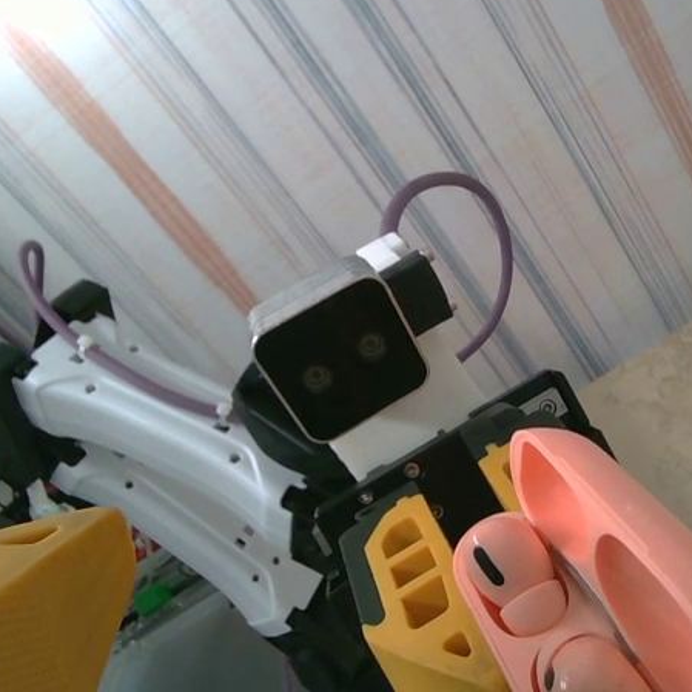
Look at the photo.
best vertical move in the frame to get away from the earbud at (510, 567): up
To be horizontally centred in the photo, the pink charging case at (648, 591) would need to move left.
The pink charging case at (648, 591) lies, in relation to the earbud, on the right side of it in the image.
